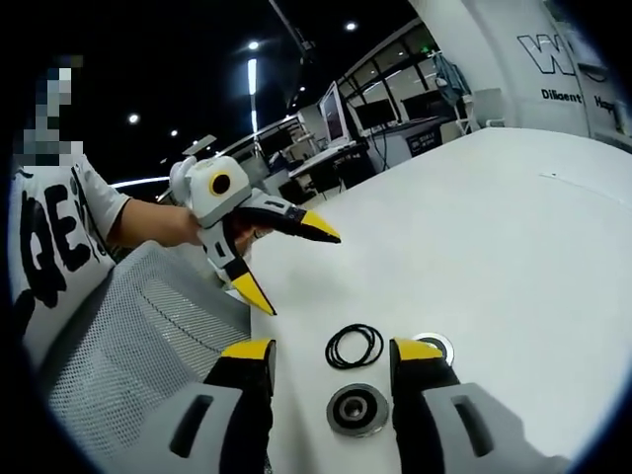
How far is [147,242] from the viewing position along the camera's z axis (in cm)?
21.7

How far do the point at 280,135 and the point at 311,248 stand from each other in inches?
134.20

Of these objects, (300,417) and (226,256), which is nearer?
(300,417)

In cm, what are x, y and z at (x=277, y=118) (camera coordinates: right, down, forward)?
(-120.8, -311.3, 453.9)

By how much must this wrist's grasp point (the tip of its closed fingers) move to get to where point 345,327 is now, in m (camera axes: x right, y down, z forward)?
(0.015, 0.024, 0.072)

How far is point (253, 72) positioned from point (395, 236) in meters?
3.259

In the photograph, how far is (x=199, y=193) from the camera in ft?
0.627

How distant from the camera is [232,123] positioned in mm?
3877

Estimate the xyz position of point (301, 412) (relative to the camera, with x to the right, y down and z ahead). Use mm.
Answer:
(-20, 141, 130)

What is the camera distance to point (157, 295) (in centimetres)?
18.3

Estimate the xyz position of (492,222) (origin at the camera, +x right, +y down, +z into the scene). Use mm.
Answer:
(224, -26, 215)

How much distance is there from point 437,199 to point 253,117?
4.927 meters

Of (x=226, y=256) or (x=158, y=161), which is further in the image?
(x=158, y=161)

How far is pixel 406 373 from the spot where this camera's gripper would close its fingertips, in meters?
0.062

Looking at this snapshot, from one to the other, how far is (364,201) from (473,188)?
0.810 ft

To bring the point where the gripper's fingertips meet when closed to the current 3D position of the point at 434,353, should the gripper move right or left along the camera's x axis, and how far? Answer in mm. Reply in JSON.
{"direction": "right", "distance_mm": 49}

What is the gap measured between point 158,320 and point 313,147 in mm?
4339

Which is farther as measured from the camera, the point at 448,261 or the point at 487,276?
the point at 448,261

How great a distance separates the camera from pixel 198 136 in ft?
11.614

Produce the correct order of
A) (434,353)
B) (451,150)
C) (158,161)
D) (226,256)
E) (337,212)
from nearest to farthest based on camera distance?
(434,353) → (226,256) → (337,212) → (451,150) → (158,161)

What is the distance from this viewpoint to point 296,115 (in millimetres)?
4504

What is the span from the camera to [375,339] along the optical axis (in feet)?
0.559

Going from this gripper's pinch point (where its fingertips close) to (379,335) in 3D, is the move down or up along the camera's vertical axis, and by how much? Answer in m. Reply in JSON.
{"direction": "down", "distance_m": 0.023}

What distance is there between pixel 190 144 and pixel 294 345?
5.084 metres

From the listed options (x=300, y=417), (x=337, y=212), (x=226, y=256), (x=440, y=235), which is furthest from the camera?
(x=337, y=212)

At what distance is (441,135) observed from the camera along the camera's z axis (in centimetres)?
177.1

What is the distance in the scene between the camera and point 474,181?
328mm
